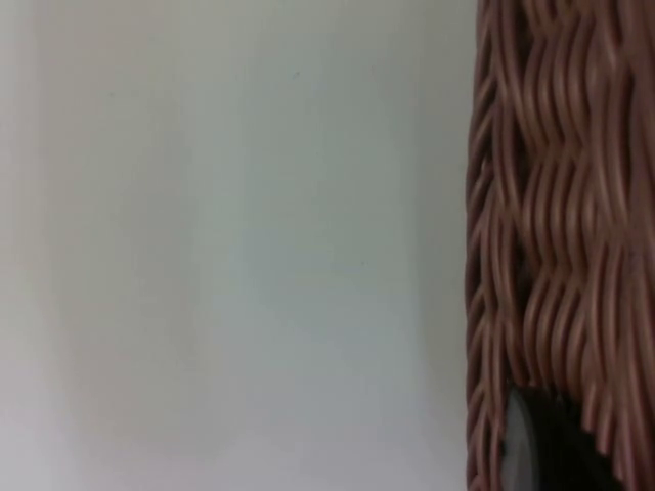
Which is farther out, the spot at column 408, row 35 or the spot at column 198, row 348?
Answer: the spot at column 408, row 35
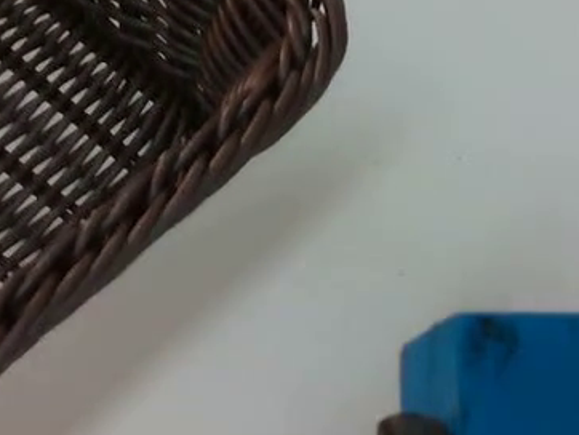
Which is farther out, the spot at column 202, row 35 or the spot at column 331, row 104?
Answer: the spot at column 331, row 104
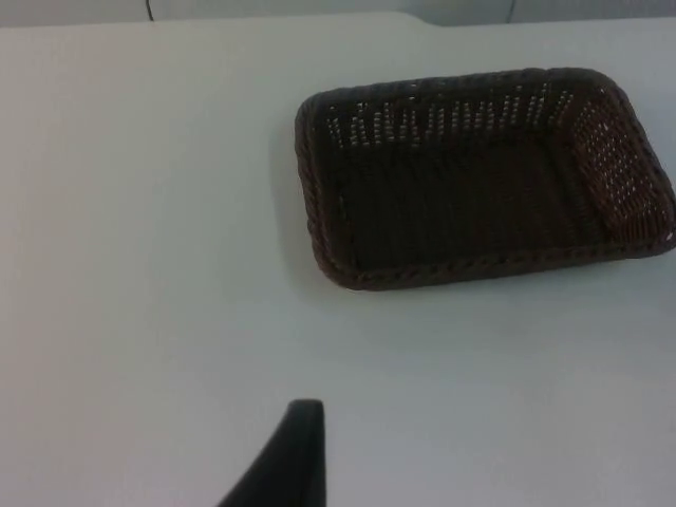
Which is farther out, the spot at column 473, row 101 or the spot at column 17, row 484?
Answer: the spot at column 473, row 101
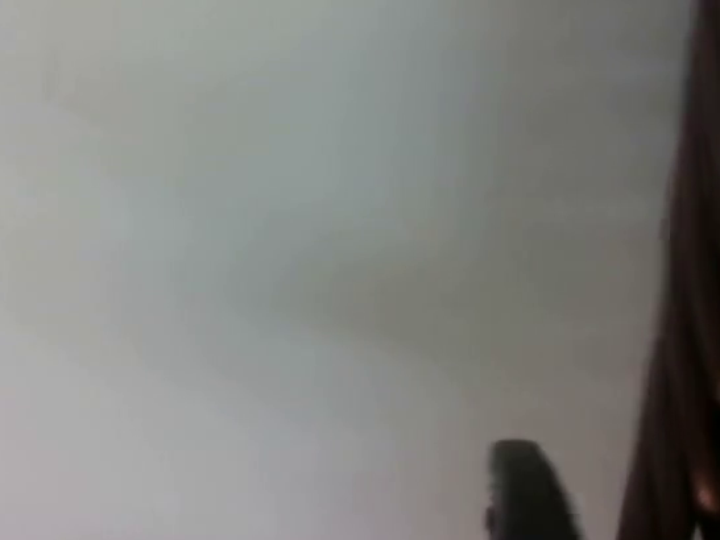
Which is farther out, the spot at column 92, row 397 or the spot at column 572, row 505?
Answer: the spot at column 92, row 397
